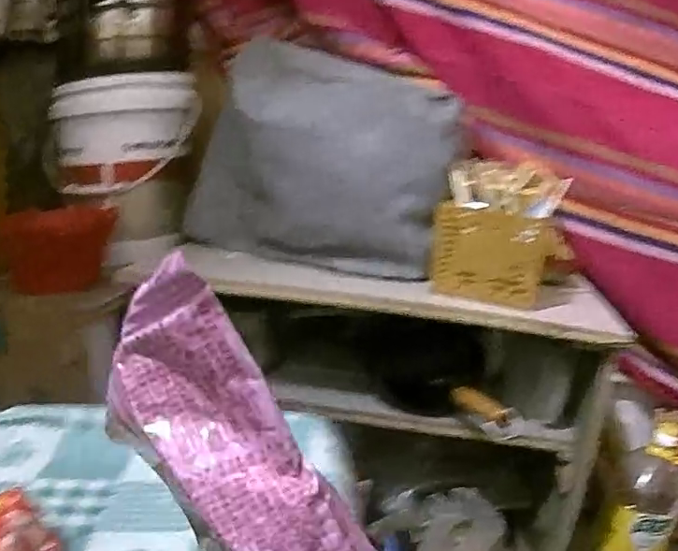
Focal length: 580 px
Work out how far the spot at pixel (81, 383) is from the camera's viewpoint. Reply in plain English.
The picture puts the spot at pixel (81, 383) at a depth of 768 mm.
What depth would a depth sensor at the camera report for the spot at pixel (578, 233)? Reply in plain English.
From the lens, the spot at pixel (578, 233) is about 1037 mm away.
Please report the distance between the lens and the spot at pixel (576, 357). Reply in plain English.
Relative to the camera, the spot at pixel (576, 357) sits at a depth of 804 mm.
In this picture, how far from the camera is the spot at pixel (491, 477)? Reply in plain English.
The estimated depth of the spot at pixel (491, 477) from the camera is 995 mm.
Under 2000 mm from the camera, the spot at pixel (648, 383)? Yes or no?
yes
So is the spot at pixel (120, 51) further from the camera than 590 mm, would you say? Yes or no?
yes
